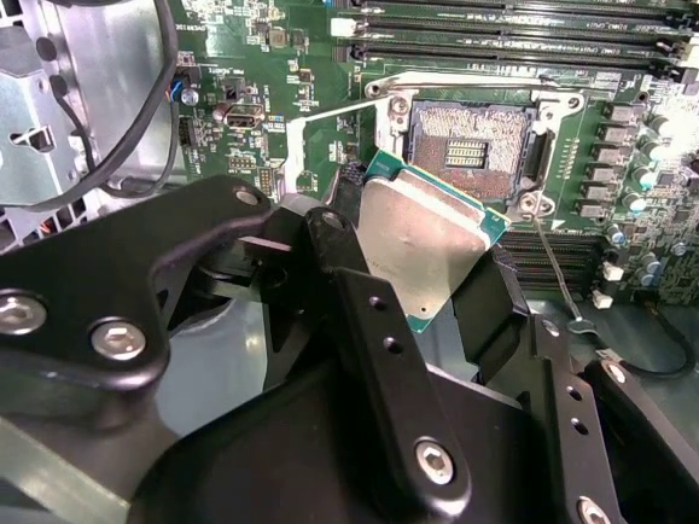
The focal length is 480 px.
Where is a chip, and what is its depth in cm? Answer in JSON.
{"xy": [417, 233], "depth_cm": 14.6}
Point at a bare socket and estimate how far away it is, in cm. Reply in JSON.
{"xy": [465, 152], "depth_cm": 23.8}
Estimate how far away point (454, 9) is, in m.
0.202
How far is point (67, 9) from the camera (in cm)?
21.7
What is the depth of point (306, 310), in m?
0.103
